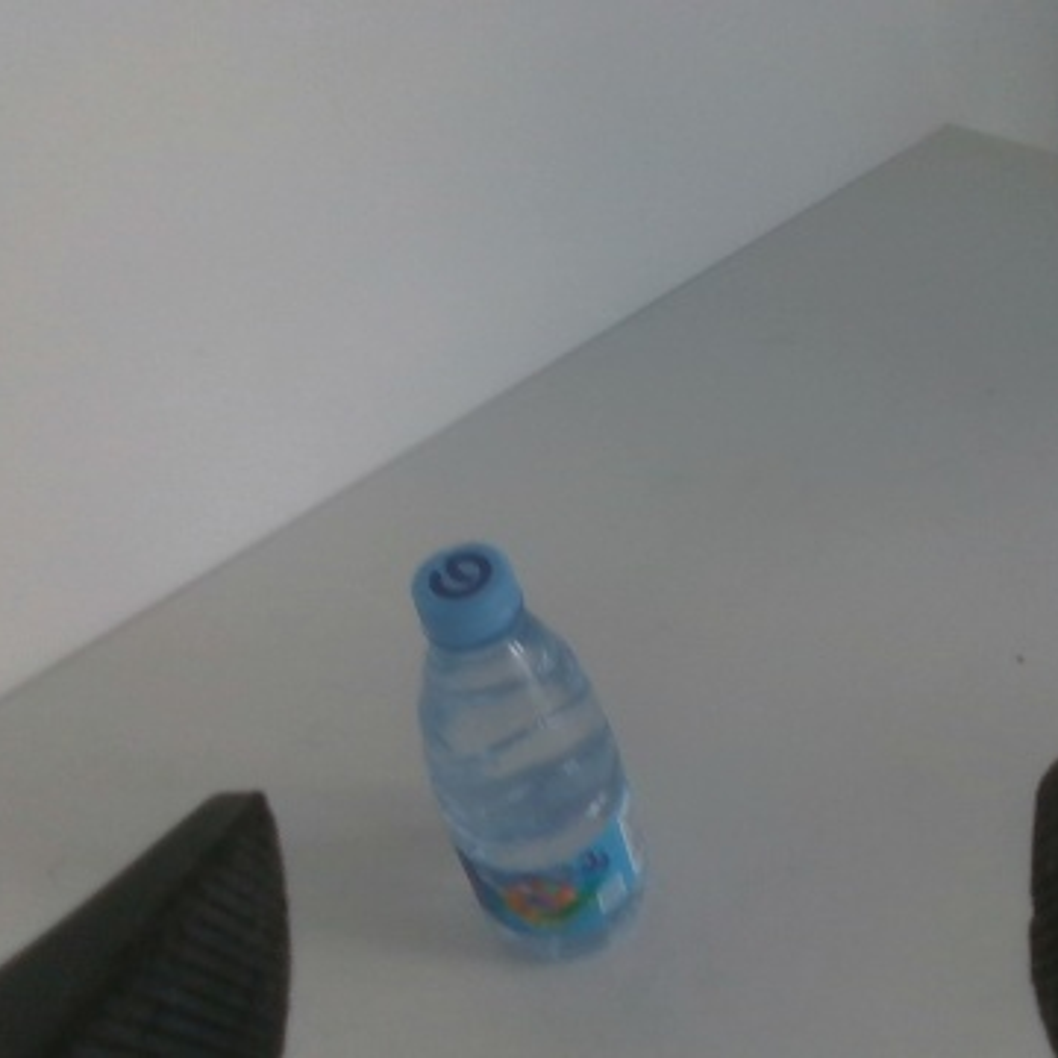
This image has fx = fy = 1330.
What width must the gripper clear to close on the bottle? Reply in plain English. In reality, the bottle is 2.3 in wide.
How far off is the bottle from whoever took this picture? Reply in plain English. The estimated depth of the bottle from the camera is 16.0 in.
